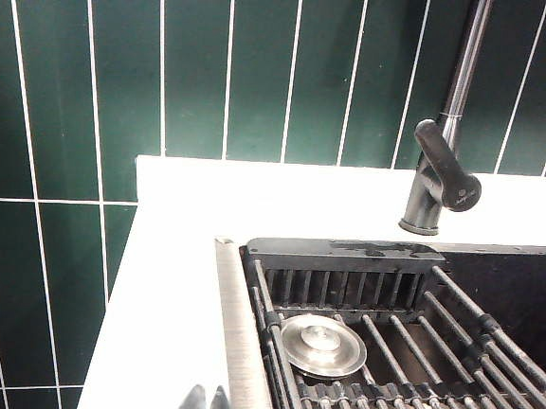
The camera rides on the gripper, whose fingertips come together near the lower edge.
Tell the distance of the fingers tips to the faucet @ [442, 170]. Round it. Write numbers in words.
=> Forty-two centimetres.
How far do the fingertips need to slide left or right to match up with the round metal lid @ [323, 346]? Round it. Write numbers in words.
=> Seven centimetres right.
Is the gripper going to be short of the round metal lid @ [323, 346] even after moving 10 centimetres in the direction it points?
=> Yes.
